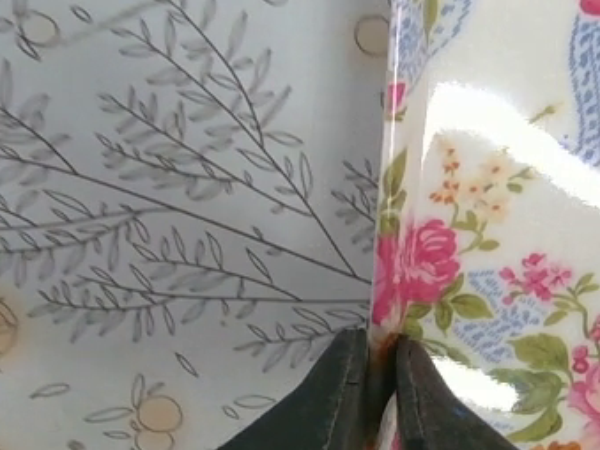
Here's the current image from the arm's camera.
Can you tell how far the spot at (62,128) is from the camera? 14.7cm.
Can you tell how far the spot at (151,291) is from the camera? 15.6cm.
Can you tell how far the spot at (291,163) is from the camera? 15.0cm.
Can you tell how far the spot at (549,2) is from the camera? 13.1cm.
